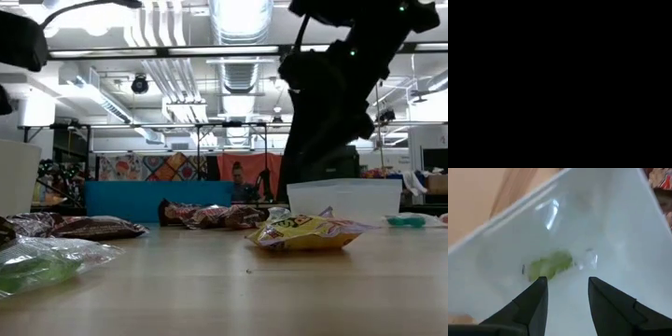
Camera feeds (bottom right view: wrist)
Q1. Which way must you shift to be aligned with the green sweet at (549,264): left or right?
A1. I'm going with left.

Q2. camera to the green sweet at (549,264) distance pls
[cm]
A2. I'd estimate 18.6 cm.

